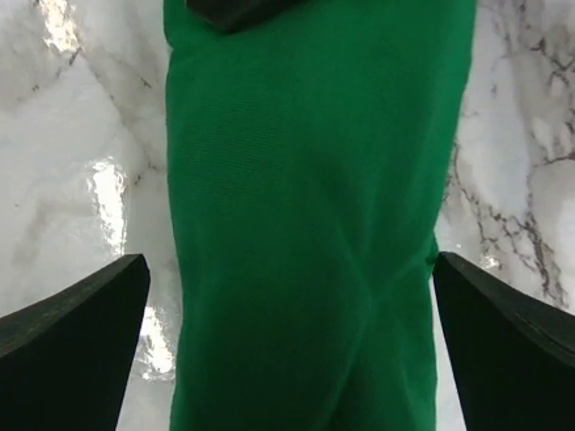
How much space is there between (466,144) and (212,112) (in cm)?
9.9

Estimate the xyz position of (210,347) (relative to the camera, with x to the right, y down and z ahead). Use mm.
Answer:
(-18, 31, 124)

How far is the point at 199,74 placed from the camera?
12.4cm

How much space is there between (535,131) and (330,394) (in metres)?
0.12

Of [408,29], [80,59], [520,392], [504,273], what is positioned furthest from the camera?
[504,273]

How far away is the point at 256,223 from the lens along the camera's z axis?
117mm

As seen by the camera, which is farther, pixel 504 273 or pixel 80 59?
pixel 504 273

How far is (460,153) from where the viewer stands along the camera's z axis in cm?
17.7

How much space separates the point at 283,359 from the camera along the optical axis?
0.400ft

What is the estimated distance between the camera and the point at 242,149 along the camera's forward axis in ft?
0.38

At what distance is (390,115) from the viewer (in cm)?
11.6

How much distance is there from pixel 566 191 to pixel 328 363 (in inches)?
4.73

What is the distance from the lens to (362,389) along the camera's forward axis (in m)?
0.13

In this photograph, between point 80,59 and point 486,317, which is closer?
point 486,317

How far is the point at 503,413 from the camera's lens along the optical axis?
3.86 inches

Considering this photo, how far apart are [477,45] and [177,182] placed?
111 mm

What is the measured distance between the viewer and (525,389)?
87 mm

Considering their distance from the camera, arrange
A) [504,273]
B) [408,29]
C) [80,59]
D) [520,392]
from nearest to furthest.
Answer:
[520,392], [408,29], [80,59], [504,273]

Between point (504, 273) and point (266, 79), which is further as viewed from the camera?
point (504, 273)

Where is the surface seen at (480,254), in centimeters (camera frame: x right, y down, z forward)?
(7.1, 1.4, 18.8)

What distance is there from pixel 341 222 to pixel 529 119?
0.10m

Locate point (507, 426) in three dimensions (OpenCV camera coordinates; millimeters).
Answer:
(42, 40, 96)
